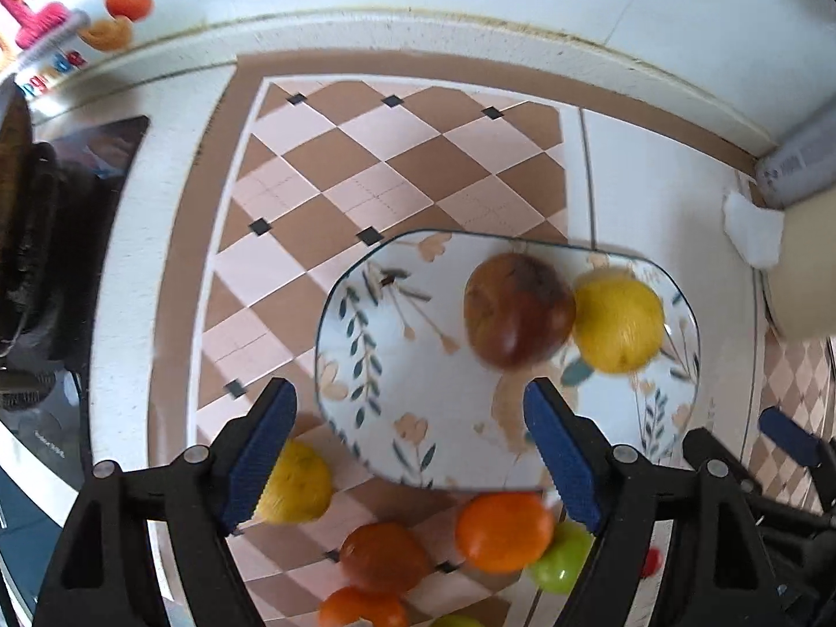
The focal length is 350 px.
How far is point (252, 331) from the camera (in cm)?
23.3
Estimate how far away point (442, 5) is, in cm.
22.6
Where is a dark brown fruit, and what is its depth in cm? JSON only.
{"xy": [519, 308], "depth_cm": 16.8}
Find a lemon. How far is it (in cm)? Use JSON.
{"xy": [297, 491], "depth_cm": 17.0}
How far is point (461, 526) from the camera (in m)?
0.181
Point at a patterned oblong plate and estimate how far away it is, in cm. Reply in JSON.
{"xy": [404, 389], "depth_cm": 21.9}
